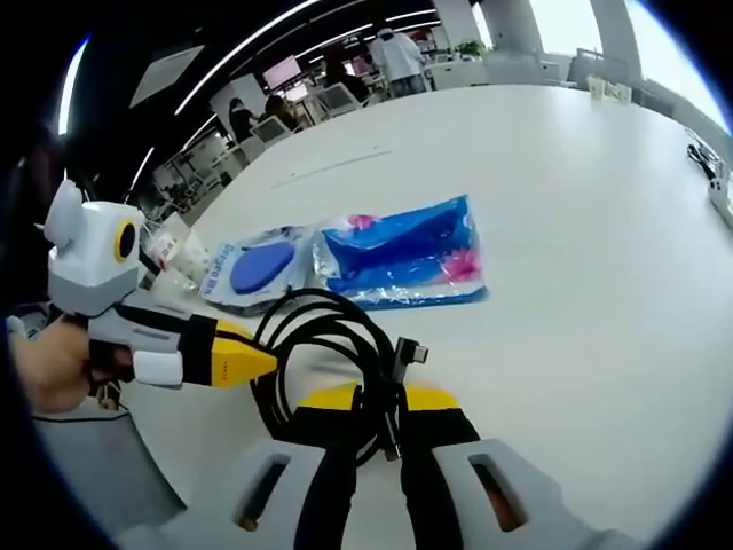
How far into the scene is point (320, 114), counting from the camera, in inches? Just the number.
118.6
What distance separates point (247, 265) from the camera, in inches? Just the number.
11.0
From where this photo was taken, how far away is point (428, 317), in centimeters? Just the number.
16.6
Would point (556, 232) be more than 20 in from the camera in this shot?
no
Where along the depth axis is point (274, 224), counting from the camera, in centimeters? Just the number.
35.3
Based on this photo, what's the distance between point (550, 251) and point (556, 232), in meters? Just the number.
0.026
